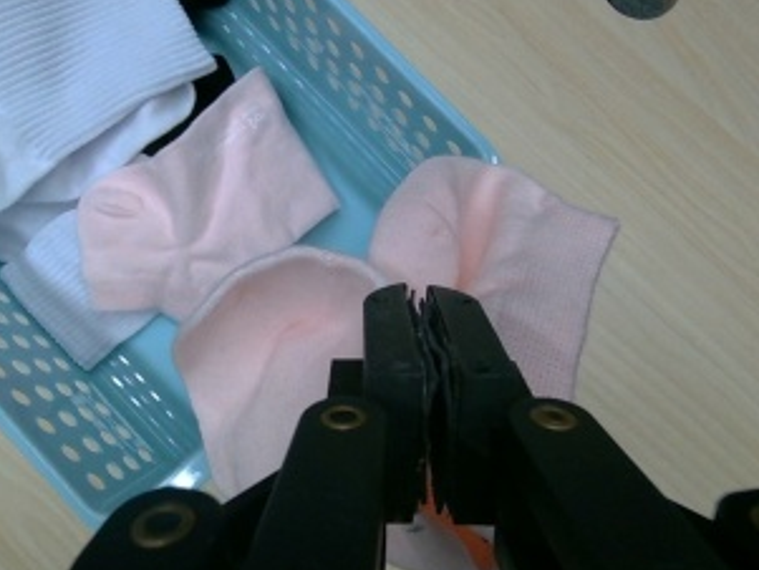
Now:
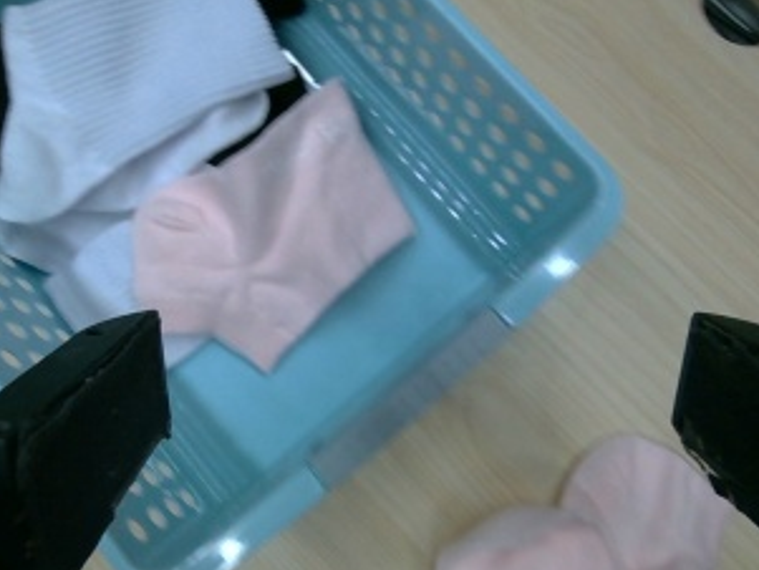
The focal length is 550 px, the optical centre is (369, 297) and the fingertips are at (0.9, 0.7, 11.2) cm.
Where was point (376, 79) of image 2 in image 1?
[300, 66]
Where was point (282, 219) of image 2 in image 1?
[214, 202]
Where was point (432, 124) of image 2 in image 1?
[351, 107]
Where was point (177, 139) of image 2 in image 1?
[112, 132]
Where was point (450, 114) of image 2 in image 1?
[363, 99]
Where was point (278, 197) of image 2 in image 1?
[209, 182]
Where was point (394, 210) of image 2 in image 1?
[318, 187]
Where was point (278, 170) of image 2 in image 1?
[207, 156]
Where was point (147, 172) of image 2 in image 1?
[87, 164]
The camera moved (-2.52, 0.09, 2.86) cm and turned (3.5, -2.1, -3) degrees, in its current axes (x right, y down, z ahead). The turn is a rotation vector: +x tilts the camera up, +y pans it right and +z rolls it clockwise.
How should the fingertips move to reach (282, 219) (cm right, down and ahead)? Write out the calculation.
Match in image 1: (214, 202)
Lens distortion: small
Without the rotation = (214, 202) rotated by (-3.5, 2.1, 3) degrees = (241, 230)
Disparity in x = 241 - 282 = -41 px
Pixels from centre = 241 - 369 = -128 px
Depth = (focal length * move right - pixels from centre * move ahead) / disparity = (550 * (-2.52) - (-128) * 2.86) / (-41) = (-1386 - (-366.08)) / (-41) = -1019.92 / (-41) = 24.9 cm
Right of the camera = (x - centre x) * depth / focal length = (282 - 369) * 24.9 / 550 = -3.9 cm
Down from the camera = (y - centre y) * depth / focal length = (219 - 297) * 24.9 / 550 = -3.5 cm
Offset = (right, down, depth) - fingertips = (-3.9, -3.5, 24.9) - (0.9, 0.7, 11.2) = (-4.8, -4.2, 13.7) cm
Is that point where the fingertips would close? no
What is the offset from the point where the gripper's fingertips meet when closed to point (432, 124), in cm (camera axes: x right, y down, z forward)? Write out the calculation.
Match in image 1: (351, 107)
Lens distortion: small
Without the rotation = (351, 107) rotated by (-3.5, 2.1, 3) degrees = (380, 144)
Disparity in x = 380 - 432 = -52 px
Pixels from centre = 380 - 369 = 11 px
Depth = (focal length * move right - pixels from centre * move ahead) / disparity = (550 * (-2.52) - 11 * 2.86) / (-52) = (-1386 - 31.46) / (-52) = -1417.46 / (-52) = 27.3 cm
Right of the camera = (x - centre x) * depth / focal length = (432 - 369) * 27.3 / 550 = 3.1 cm
Down from the camera = (y - centre y) * depth / focal length = (124 - 297) * 27.3 / 550 = -8.6 cm
Offset = (right, down, depth) - fingertips = (3.1, -8.6, 27.3) - (0.9, 0.7, 11.2) = (2.2, -9.3, 16.1) cm
Is that point where the fingertips would close? no
